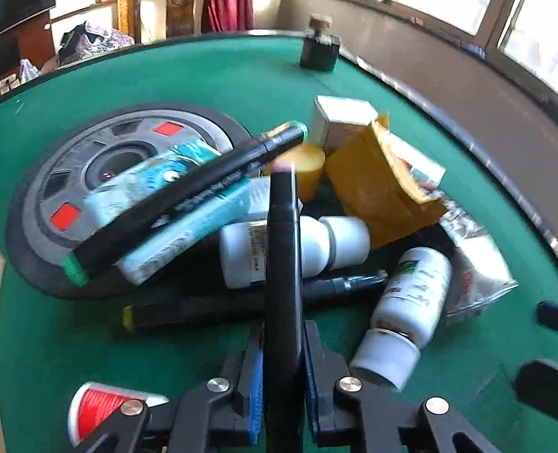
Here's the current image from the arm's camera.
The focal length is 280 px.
depth to the spot at pixel (264, 117)	26.0 cm
camera-nearest of the spot at pixel (282, 169) and the spot at pixel (391, 247)	the spot at pixel (282, 169)
the spot at pixel (358, 413) / the spot at pixel (306, 282) distance	8.5 cm
the spot at pixel (358, 413) depth from viewpoint	5.7 cm
distance from camera to the spot at pixel (306, 282)	14.0 cm
camera range to the spot at pixel (393, 308)	11.7 cm
